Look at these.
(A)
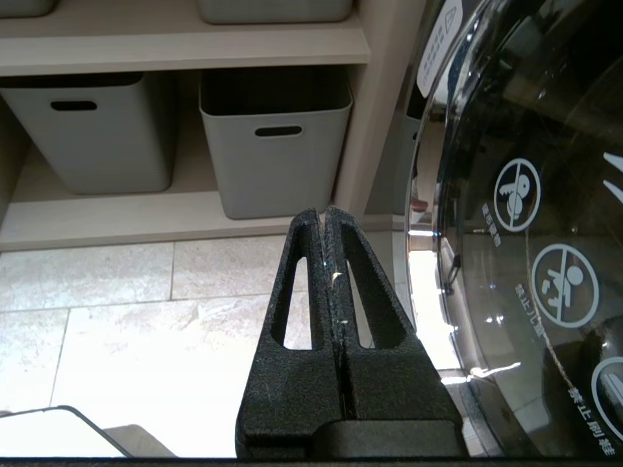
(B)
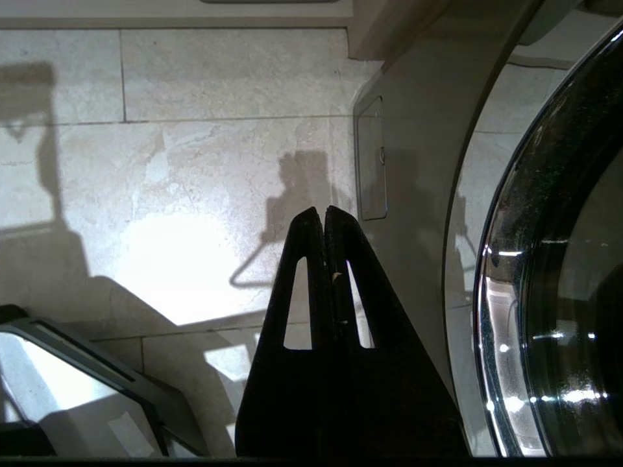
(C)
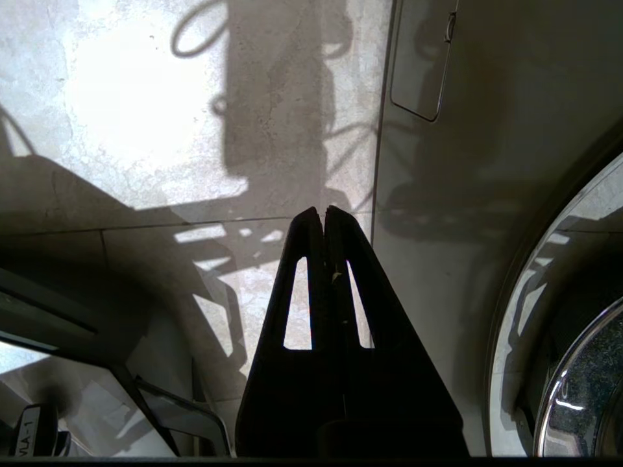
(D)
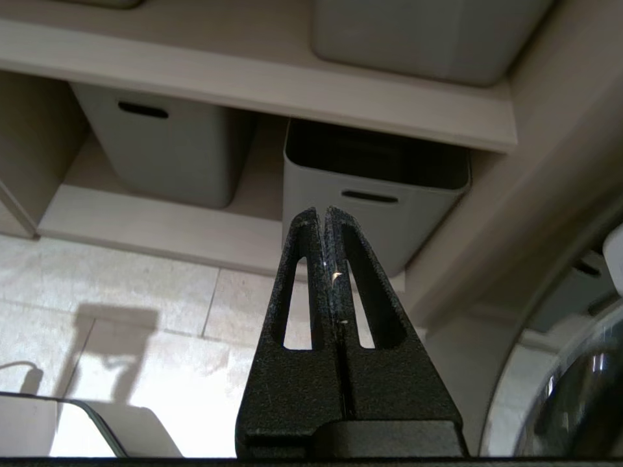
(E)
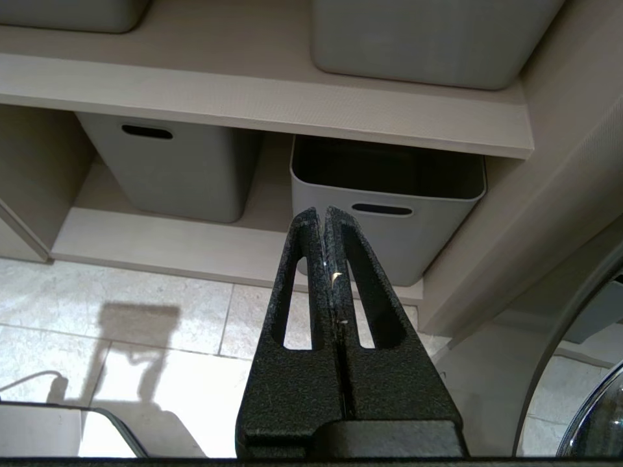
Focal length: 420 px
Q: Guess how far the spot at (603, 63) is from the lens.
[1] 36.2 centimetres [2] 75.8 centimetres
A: 1
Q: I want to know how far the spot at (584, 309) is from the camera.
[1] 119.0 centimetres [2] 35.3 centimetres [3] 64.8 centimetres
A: 2
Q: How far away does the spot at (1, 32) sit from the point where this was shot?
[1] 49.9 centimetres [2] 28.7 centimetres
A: 1
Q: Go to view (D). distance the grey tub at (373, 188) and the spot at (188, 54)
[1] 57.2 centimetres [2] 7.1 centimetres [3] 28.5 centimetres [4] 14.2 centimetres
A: 3
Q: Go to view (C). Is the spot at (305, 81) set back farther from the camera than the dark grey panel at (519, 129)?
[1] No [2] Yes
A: 2
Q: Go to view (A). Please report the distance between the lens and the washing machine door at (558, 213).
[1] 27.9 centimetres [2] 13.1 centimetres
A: 1
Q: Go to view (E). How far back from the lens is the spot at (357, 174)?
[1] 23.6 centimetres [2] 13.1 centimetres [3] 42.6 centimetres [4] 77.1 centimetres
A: 4
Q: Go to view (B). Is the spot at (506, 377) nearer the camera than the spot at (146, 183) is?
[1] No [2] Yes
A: 2
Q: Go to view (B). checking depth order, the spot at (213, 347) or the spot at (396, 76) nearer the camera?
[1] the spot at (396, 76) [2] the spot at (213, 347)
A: 1
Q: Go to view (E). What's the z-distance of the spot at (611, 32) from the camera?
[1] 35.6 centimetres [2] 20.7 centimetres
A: 1
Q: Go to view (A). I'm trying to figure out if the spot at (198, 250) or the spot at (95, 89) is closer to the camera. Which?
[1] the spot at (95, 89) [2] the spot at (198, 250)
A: 1
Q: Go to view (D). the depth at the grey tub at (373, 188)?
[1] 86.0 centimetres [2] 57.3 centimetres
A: 2
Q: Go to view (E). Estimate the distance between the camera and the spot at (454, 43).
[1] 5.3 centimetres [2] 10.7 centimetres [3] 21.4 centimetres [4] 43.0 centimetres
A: 4
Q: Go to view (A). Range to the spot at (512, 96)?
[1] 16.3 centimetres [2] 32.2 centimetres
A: 2
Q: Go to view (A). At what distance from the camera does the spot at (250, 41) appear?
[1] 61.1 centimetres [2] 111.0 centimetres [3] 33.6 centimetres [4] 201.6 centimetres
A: 1
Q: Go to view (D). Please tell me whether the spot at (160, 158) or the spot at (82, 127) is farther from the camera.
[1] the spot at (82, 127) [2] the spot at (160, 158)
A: 1
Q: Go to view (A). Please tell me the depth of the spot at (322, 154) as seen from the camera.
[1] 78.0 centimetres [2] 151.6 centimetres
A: 1
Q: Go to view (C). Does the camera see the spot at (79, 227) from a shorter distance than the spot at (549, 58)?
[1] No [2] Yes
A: 1
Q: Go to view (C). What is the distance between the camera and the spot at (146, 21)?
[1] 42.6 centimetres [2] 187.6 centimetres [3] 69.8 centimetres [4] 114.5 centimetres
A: 1
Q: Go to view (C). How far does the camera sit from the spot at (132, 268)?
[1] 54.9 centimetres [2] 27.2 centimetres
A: 1
